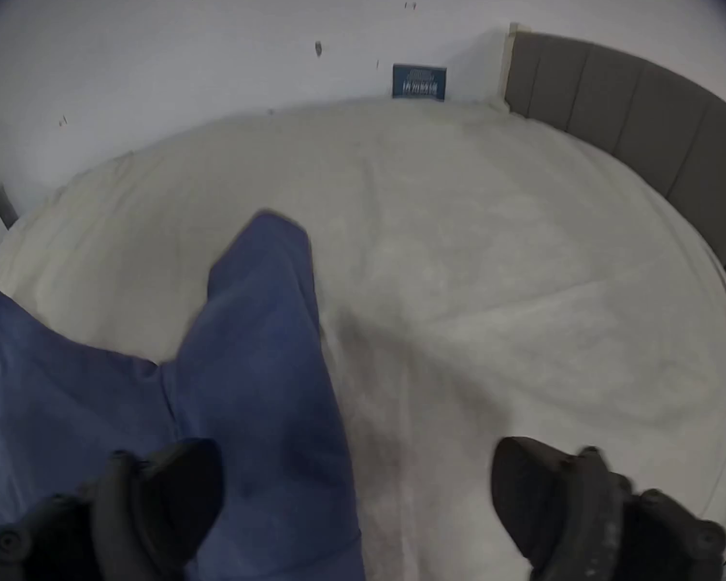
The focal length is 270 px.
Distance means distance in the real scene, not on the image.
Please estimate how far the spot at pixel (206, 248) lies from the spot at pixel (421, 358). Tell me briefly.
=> Approximately 8.0 inches.
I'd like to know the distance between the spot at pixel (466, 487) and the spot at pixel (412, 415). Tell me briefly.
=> Best guess: 1.9 inches.
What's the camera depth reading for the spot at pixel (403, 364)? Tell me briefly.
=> Estimated at 5.8 inches.
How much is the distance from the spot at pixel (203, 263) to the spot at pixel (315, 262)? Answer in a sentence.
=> They're about 3.9 inches apart.
